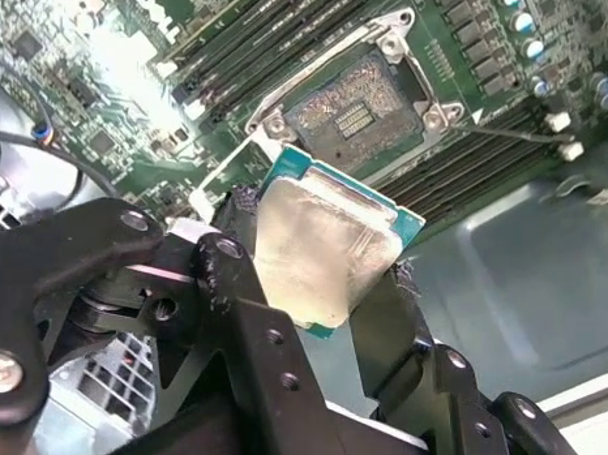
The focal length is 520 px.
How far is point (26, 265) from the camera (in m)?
0.078
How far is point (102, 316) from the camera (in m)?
0.099
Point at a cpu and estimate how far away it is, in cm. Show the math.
Pixel: (322, 243)
Opposite edges: (256, 211), (376, 280)
Apparent span = √((376 - 256)² + (280 - 211)²) = 138 px
True span ≈ 4.1 cm
Depth = focal length · true span / apparent span = 520 · 4.1 / 138 = 15.4 cm
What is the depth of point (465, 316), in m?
0.263
